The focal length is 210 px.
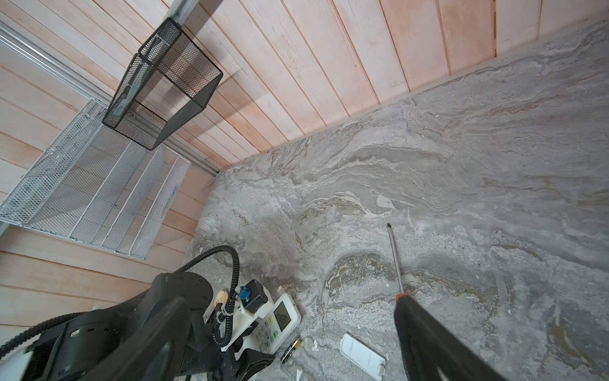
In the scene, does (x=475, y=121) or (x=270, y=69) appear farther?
(x=270, y=69)

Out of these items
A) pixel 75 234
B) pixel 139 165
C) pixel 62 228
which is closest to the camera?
pixel 75 234

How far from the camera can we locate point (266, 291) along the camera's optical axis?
329mm

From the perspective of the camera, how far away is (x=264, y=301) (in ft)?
1.02

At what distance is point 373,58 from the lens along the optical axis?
1.407 ft

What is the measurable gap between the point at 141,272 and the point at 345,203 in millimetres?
720

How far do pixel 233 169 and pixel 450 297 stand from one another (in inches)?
28.25

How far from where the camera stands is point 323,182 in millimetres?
479

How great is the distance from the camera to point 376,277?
32.1cm

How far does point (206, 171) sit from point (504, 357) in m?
0.96

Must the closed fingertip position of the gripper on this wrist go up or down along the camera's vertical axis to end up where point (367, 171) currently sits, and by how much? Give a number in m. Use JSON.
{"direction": "up", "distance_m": 0.079}

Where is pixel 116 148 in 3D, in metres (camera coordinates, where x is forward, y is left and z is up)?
(0.694, 0.568, 0.119)

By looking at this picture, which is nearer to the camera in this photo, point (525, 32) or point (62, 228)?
point (525, 32)

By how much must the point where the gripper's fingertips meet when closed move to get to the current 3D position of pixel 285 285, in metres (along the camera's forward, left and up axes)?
(0.326, 0.009, -0.132)

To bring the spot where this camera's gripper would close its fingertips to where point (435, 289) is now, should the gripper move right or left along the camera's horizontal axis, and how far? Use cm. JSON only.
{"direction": "right", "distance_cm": 18.6}

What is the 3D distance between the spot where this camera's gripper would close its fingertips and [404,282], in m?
0.27

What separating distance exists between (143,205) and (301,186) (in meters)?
0.54

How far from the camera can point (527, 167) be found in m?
0.27

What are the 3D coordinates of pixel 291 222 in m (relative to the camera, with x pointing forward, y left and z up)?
(0.488, -0.001, -0.076)

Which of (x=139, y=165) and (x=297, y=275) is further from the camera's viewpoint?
(x=139, y=165)

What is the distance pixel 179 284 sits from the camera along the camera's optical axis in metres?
0.27

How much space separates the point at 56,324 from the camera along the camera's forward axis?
0.24 metres

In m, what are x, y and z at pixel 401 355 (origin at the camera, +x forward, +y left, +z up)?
(0.263, -0.138, -0.195)

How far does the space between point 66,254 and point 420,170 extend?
0.90 m

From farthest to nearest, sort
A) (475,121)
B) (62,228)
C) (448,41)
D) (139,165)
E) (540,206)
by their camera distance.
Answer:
(139,165) > (62,228) > (448,41) > (475,121) > (540,206)

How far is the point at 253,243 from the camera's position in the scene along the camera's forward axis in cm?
54.0

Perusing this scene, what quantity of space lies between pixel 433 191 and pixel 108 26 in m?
0.78
